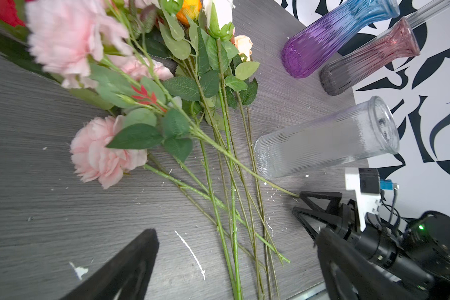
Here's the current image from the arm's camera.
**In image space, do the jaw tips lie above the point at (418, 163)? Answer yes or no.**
No.

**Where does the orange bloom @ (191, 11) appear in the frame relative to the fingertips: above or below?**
In the frame, the orange bloom @ (191, 11) is above the fingertips.

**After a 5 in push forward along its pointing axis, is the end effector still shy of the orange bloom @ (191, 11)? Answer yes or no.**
Yes

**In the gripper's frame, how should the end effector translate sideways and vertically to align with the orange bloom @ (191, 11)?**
The alignment correction needed for the orange bloom @ (191, 11) in the end effector's frame is 6.7 cm to the left and 14.5 cm up.

